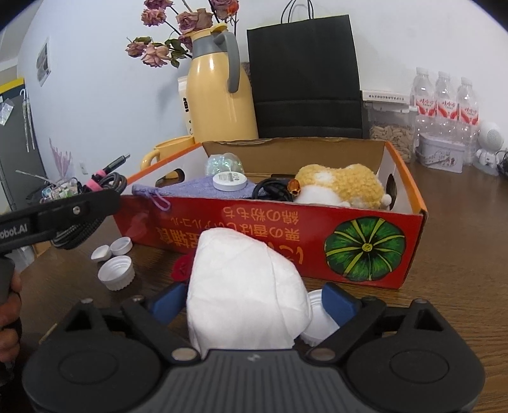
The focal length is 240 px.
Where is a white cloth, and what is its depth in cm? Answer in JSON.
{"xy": [247, 300], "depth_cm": 13.7}
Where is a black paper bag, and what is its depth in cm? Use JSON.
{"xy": [304, 68], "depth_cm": 42.4}
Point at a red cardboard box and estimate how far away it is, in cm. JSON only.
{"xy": [369, 247], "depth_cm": 15.0}
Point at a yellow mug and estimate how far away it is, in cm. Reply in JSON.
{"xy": [171, 146], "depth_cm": 45.6}
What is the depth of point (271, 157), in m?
0.383
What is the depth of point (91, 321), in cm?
6.3
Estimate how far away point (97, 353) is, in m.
0.047
